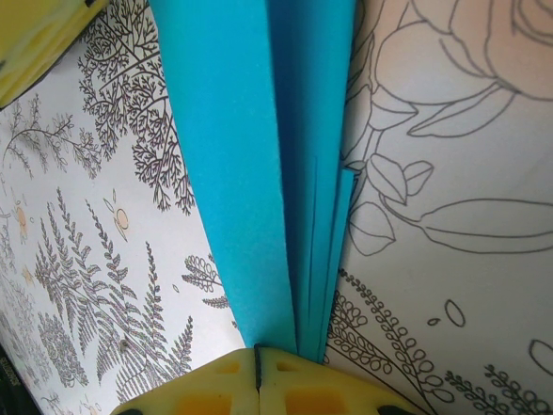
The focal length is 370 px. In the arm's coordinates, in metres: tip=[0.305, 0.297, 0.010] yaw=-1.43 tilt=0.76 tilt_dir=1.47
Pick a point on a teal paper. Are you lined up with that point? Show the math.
Teal paper: at (215, 49)
Where the gripper would land, going straight down: (263, 362)
Error right in the picture ~ -0.003 m
Error up in the picture ~ 0.073 m
Picture right, in the arm's axes = (cos(yaw), sin(yaw)) = (cos(-1.43), sin(-1.43)) = (0.140, -0.990)
Picture up, in the arm's axes = (-sin(yaw), cos(yaw)) = (0.990, 0.140)
Move = error right * picture right + error up * picture up = -0.003 * (0.140, -0.990) + 0.073 * (0.990, 0.140) = (0.072, 0.013) m
Target = tip + move = (0.305, 0.297) + (0.072, 0.013) = (0.377, 0.310) m
Distance to move = sqrt(0.072**2 + 0.013**2) = 0.073 m
Lined up (within 0.02 m)? 0.073 >= 0.02, so no
